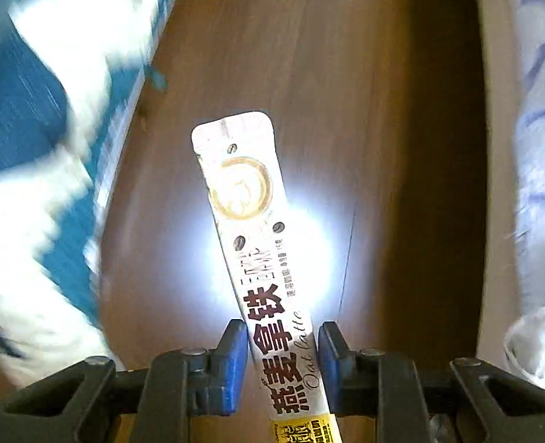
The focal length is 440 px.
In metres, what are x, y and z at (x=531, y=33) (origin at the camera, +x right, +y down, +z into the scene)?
(0.353, -0.260, 0.484)

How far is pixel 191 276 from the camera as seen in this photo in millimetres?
582

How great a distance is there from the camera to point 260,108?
65.2cm

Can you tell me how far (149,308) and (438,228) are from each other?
471 millimetres

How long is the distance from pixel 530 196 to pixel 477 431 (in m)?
0.45

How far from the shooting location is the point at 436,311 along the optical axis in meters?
0.67

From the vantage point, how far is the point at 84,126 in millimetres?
241

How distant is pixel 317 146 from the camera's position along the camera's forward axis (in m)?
0.67

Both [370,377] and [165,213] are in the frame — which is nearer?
[370,377]

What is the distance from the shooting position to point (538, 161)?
427 millimetres

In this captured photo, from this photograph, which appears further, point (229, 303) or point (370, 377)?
point (229, 303)

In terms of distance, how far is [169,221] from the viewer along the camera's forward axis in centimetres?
58.8

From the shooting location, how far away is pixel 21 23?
0.20m

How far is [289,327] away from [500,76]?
586 millimetres

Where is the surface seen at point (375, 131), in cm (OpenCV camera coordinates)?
(16.8, -14.9, 69.6)

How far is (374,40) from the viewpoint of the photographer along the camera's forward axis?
0.73 m

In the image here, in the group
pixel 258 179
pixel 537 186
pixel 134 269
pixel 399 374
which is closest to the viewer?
pixel 399 374

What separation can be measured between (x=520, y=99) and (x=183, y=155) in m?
0.47

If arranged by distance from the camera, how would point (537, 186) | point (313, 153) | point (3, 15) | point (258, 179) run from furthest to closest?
point (313, 153) > point (537, 186) > point (3, 15) > point (258, 179)

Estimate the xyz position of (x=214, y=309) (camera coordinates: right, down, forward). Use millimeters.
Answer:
(-78, 119, 581)

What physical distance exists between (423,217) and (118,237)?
1.554 ft

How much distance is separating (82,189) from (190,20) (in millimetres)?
476

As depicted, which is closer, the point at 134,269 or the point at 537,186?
the point at 537,186
